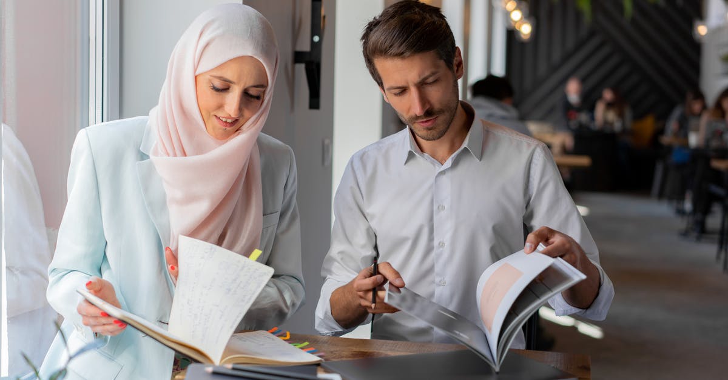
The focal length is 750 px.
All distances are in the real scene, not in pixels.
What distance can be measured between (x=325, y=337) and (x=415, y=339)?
44 centimetres

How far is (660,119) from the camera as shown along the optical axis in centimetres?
1266

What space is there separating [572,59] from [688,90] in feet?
6.53

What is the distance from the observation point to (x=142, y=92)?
194 centimetres

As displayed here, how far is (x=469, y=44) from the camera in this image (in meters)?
7.84

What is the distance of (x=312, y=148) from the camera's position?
2.67 m

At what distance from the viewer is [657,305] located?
495cm

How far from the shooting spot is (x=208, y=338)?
1.18 metres

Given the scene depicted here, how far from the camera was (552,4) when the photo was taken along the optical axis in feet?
41.6

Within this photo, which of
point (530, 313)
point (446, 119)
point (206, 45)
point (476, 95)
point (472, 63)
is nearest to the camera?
point (530, 313)

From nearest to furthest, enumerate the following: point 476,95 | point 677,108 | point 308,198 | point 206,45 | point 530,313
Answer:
point 530,313
point 206,45
point 308,198
point 476,95
point 677,108

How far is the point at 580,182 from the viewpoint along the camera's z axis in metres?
11.5

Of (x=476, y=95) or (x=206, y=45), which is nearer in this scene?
(x=206, y=45)

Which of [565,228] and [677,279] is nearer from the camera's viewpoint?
[565,228]

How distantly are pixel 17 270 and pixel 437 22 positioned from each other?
1040mm

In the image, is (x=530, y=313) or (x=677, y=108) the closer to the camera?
(x=530, y=313)

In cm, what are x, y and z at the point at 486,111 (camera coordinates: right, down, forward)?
(69, -45, 424)

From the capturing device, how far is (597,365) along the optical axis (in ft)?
12.1

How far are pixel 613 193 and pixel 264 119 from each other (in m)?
10.7

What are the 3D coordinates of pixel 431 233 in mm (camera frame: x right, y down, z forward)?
(164, 107, 1842)

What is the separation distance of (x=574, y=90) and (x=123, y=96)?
10.4m

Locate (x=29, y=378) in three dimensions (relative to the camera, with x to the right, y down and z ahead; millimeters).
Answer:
(-648, 366, 1457)

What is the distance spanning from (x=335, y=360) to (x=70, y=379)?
527mm
